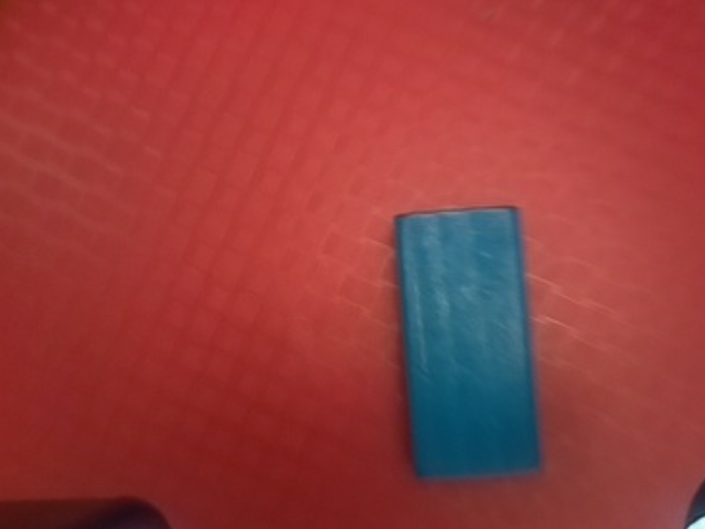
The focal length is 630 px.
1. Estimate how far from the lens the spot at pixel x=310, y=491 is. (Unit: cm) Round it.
18
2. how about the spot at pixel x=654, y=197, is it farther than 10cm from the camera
yes
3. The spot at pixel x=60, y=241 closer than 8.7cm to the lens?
no
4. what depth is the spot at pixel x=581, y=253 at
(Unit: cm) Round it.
18
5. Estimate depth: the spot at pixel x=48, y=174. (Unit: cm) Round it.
19
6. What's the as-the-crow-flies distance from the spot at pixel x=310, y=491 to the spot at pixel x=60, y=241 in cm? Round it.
10
